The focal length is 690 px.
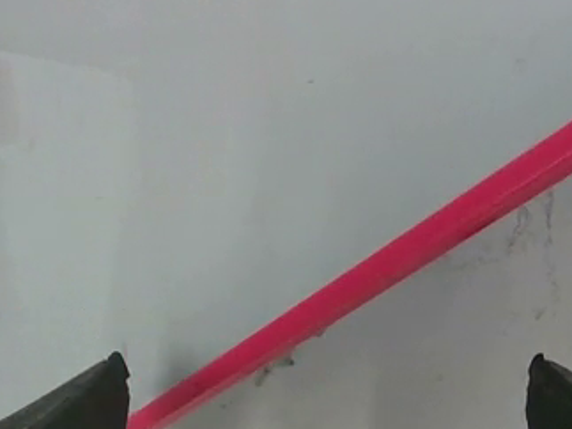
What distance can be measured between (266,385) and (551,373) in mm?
136

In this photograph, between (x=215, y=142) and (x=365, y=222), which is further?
(x=215, y=142)

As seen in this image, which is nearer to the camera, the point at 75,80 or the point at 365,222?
the point at 365,222

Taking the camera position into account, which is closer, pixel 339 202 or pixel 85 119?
pixel 339 202

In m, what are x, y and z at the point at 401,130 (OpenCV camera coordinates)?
(0.022, -0.016, 0.134)

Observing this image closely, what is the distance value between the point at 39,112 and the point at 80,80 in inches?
0.91

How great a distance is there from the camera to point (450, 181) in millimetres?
122

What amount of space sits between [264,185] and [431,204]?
0.149ft

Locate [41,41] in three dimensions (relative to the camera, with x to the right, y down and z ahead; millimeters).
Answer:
(-82, -58, 247)

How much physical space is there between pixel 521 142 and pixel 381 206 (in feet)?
0.097

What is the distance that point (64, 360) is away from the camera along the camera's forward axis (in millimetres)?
198

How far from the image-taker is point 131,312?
0.181 metres

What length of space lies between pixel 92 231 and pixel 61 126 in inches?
1.73

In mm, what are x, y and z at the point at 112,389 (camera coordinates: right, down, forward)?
(-35, 35, 139)

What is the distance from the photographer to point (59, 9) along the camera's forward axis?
24.4 centimetres

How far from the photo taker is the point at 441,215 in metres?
0.121

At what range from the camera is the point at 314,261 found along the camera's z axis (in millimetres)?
141

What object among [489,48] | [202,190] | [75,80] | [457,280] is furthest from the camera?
[457,280]

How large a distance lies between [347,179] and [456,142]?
0.082ft

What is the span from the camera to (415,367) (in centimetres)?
23.9

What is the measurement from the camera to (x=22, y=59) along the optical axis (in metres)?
0.254

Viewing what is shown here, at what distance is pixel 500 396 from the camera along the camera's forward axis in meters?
0.228

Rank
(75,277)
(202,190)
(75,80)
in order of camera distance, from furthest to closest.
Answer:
1. (75,80)
2. (75,277)
3. (202,190)
